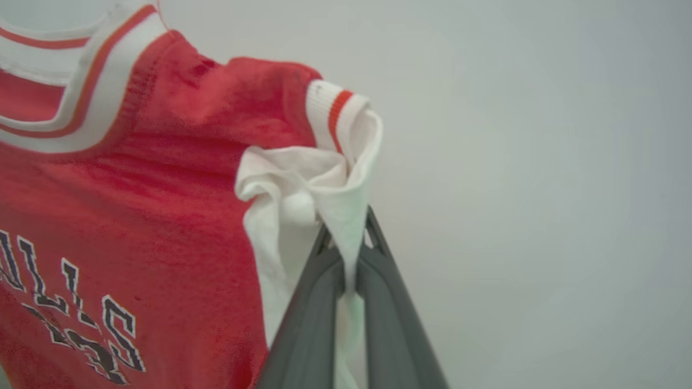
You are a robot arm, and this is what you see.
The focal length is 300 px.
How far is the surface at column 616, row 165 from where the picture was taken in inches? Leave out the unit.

10.9

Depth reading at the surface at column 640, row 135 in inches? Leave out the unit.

9.5

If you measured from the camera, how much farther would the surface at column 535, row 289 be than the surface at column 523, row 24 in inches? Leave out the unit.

3.5

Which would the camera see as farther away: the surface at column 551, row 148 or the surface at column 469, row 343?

surface at column 469, row 343

